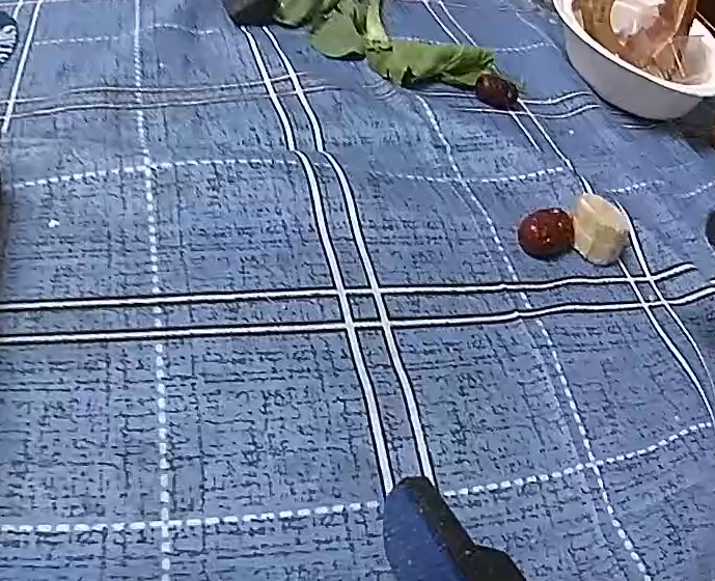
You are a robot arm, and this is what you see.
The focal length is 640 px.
blue plaid tabletop visible? Yes
What distance is the loose date @ (545, 232) from the camera at? Give it in cm. Roughly is fine. Say it as you would aloud. Twenty-nine centimetres
